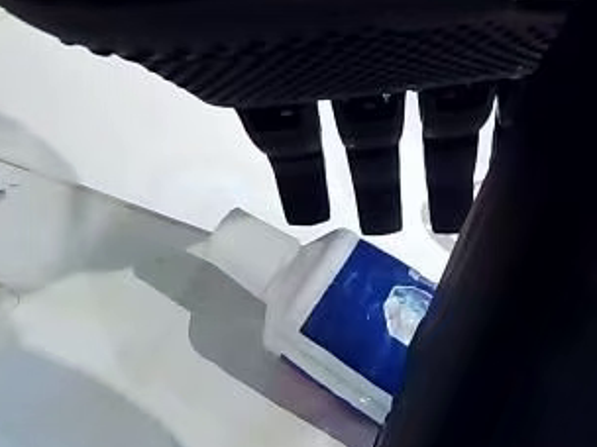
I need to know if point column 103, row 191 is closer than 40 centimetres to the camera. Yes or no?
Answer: Yes
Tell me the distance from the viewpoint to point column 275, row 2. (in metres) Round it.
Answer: 0.06 metres
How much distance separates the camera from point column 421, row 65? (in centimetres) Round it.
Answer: 7 centimetres
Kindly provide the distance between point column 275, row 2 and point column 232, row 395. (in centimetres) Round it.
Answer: 11 centimetres
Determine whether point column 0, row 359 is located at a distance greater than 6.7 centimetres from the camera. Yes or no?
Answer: Yes
